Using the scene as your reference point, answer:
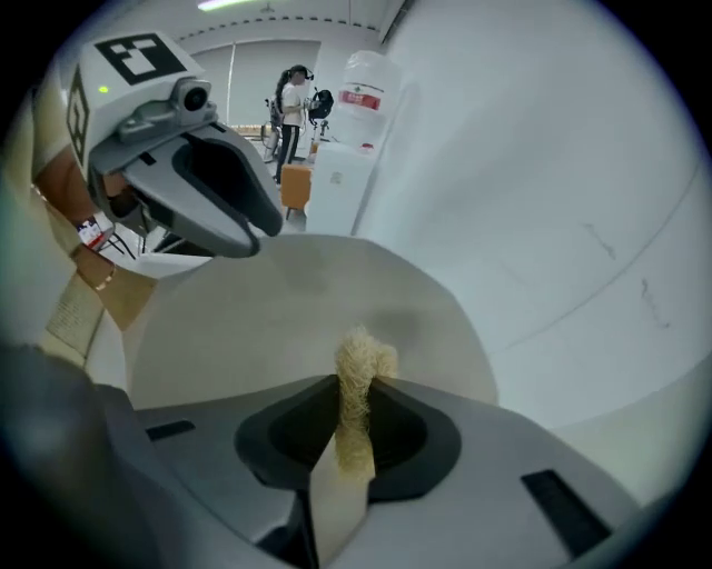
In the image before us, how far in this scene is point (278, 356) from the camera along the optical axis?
172 millimetres

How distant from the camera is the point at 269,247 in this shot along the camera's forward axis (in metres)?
0.160

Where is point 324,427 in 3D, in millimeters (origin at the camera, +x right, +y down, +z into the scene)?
(-16, 74, 77)

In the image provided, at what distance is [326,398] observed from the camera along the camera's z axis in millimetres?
83

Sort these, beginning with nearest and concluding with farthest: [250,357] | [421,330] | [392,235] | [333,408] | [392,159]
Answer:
[333,408] < [250,357] < [421,330] < [392,235] < [392,159]

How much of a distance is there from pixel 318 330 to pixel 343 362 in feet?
0.322

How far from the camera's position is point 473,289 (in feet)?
0.666

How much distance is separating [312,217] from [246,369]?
0.924 meters

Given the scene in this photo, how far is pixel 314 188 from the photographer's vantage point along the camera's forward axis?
30.66 inches

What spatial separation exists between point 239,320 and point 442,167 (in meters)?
0.445

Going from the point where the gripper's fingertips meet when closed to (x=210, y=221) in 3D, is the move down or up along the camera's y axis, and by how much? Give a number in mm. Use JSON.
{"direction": "up", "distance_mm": 92}

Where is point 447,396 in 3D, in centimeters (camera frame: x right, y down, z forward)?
(4.6, 5.1, 6.8)

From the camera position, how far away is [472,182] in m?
0.211

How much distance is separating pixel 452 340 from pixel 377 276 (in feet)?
0.384

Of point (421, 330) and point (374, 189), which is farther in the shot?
point (374, 189)

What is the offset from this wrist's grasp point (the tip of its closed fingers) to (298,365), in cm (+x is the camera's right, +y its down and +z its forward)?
(-5.5, 3.0, 7.0)

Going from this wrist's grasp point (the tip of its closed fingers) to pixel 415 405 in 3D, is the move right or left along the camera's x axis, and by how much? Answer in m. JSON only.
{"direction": "right", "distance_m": 0.034}

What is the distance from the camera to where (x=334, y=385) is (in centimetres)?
9.5

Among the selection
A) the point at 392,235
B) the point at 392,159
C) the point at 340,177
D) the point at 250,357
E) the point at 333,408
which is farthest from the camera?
the point at 340,177

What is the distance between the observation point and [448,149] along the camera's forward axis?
0.856 feet

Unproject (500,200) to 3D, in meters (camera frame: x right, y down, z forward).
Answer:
(0.193, -0.120, 0.166)

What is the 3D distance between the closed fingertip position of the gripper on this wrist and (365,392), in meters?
0.021

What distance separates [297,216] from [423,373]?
68.15 inches

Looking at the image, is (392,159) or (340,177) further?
(340,177)

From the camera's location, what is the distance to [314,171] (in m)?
0.712

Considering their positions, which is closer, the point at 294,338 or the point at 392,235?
the point at 294,338

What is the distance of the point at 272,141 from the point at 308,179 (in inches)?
83.80
